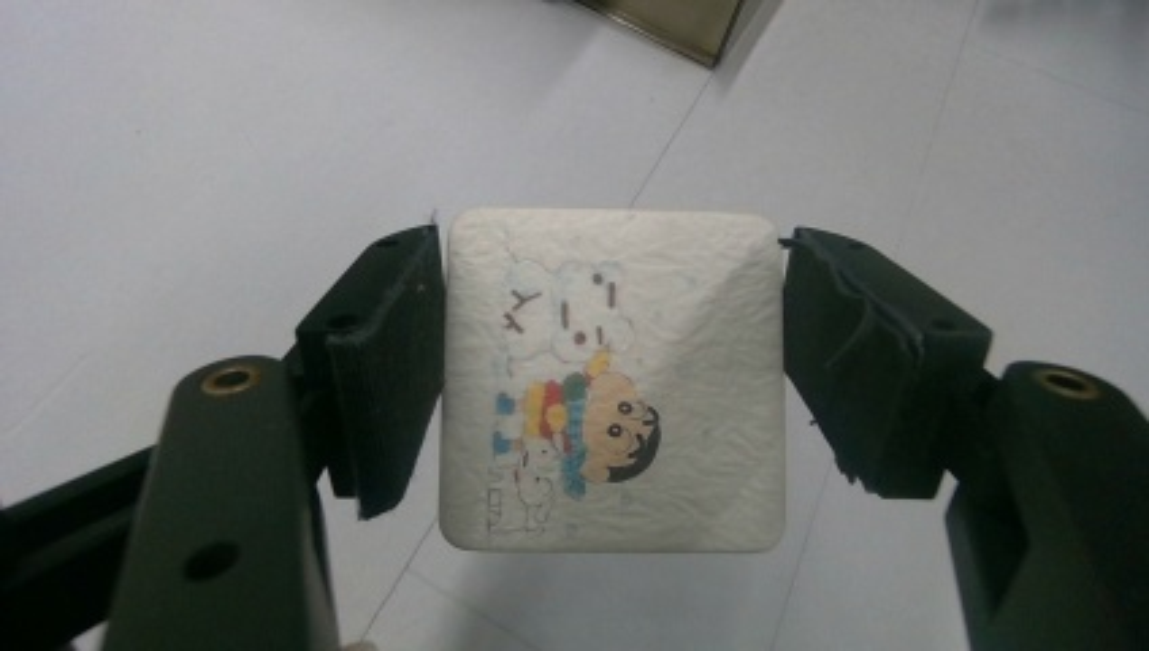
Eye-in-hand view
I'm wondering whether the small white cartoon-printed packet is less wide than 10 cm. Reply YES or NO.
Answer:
YES
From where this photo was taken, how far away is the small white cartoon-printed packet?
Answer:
8.8 cm
